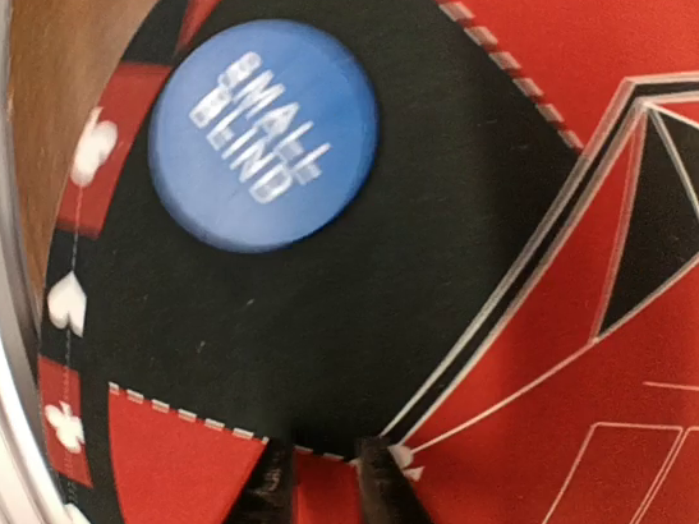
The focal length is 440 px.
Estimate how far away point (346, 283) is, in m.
0.094
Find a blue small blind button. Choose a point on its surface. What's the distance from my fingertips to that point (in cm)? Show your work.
Where the fingertips would meet: at (324, 456), depth: about 9.2 cm
Blue small blind button: at (263, 139), depth: about 9.2 cm
Ahead = object depth - fingertip depth = 9.2 - 9.2 = 0.0 cm
Right of the fingertips: about -1.3 cm
Down from the fingertips: about -7.2 cm
Straight-line distance = sqrt(ahead^2 + right^2 + down^2) = sqrt(0.0^2 + (-1.3)^2 + (-7.2)^2) = 7.3 cm
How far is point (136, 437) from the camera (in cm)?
10.4
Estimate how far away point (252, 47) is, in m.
0.091
